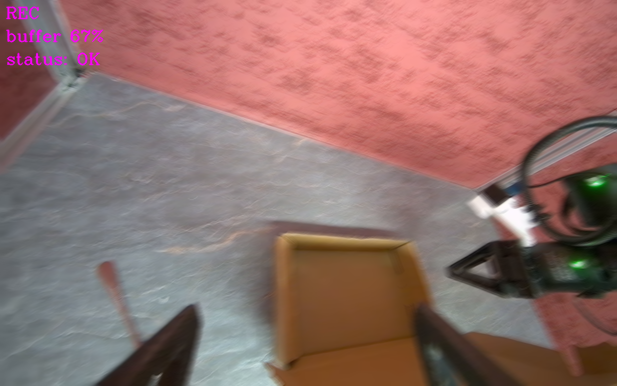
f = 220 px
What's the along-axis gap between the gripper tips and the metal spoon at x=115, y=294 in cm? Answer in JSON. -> {"value_cm": 12.9}
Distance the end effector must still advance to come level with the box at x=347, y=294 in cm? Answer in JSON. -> {"value_cm": 21.4}
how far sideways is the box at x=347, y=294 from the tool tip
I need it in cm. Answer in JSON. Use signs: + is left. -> {"left_cm": -7.6}
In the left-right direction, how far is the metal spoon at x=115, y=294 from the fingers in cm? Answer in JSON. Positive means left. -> {"left_cm": 24.4}
